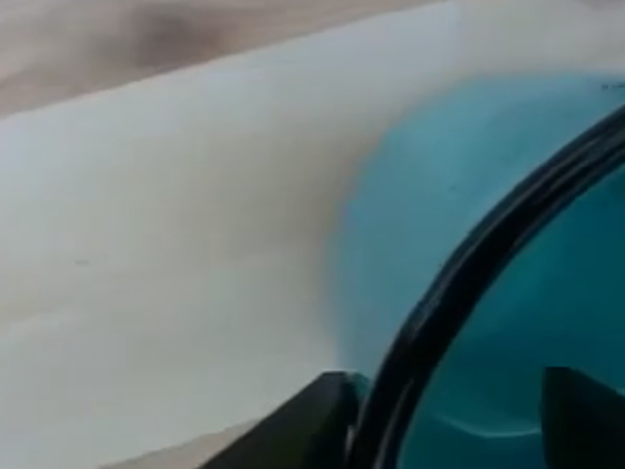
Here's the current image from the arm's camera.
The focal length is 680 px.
<question>Please compute the straight-line distance between the surface at (188, 132) and the surface at (336, 240). Give it in millimetres. Leave out the unit.</question>
<answer>43</answer>
<question>How far from the camera would you say the surface at (234, 319) is in millimetres? Leave out the unit.</question>
<answer>172</answer>
<question>What distance is there between the surface at (521, 342) and the surface at (105, 101) in millimetres? Leave out the unit.</question>
<answer>110</answer>
